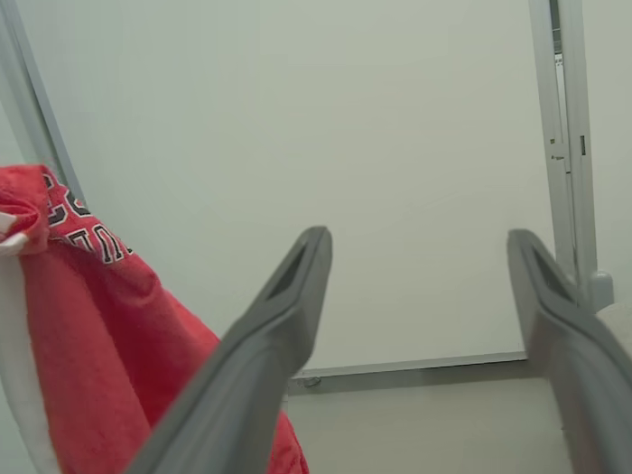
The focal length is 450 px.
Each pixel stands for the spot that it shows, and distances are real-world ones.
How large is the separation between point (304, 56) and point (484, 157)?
14.44 inches

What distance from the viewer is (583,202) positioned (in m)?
0.713

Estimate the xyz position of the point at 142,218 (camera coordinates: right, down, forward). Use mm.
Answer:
(-356, -39, 1002)

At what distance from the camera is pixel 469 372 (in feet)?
3.126

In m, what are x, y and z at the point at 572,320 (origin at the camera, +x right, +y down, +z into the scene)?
(0.046, 0.015, 0.074)

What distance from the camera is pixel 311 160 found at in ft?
2.777

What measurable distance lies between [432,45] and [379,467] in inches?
29.20

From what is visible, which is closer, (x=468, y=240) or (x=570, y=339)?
(x=570, y=339)

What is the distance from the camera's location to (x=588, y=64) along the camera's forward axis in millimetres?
639

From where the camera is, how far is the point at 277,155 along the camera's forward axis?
86.3 cm

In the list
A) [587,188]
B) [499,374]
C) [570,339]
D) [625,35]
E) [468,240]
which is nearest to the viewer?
[570,339]

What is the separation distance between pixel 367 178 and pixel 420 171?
0.101 meters

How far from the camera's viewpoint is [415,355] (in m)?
0.921

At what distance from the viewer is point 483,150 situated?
74.0 centimetres

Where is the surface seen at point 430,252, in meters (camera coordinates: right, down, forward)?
(0.219, 0.032, 0.837)

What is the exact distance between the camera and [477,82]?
70.5 cm

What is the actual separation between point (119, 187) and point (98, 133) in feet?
0.373

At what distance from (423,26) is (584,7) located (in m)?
0.261

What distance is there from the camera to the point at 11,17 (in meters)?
0.886

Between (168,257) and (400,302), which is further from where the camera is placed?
(168,257)

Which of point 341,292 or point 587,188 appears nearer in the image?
point 587,188

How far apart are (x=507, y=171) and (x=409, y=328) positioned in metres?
0.376

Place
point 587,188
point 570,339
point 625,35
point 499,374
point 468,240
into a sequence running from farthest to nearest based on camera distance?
point 499,374
point 468,240
point 587,188
point 625,35
point 570,339
